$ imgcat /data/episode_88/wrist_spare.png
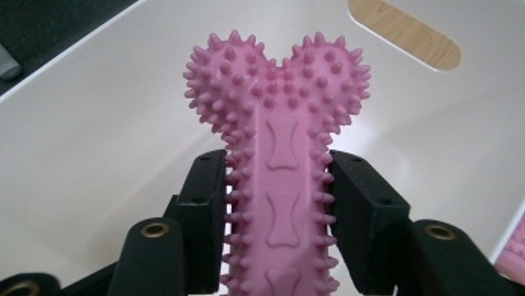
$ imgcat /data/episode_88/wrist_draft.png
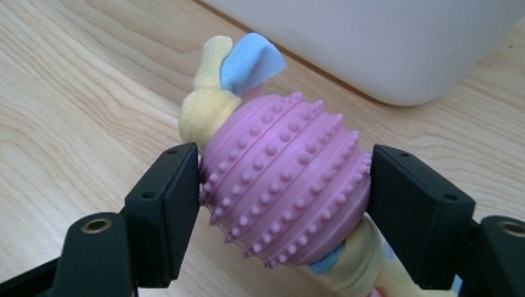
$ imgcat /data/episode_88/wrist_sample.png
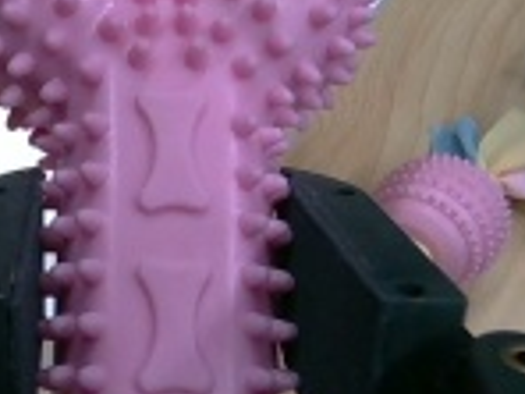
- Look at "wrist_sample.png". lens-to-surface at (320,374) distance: 86 mm
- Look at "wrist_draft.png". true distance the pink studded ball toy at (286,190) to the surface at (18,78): 216 mm
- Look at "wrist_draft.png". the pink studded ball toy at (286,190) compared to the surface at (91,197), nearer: the pink studded ball toy at (286,190)
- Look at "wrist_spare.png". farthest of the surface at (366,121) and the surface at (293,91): the surface at (366,121)
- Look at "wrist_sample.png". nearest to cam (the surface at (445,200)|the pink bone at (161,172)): the pink bone at (161,172)
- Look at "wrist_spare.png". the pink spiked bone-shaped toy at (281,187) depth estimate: 77 mm
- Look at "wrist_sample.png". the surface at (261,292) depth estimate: 80 mm
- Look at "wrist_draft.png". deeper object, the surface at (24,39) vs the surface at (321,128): the surface at (24,39)
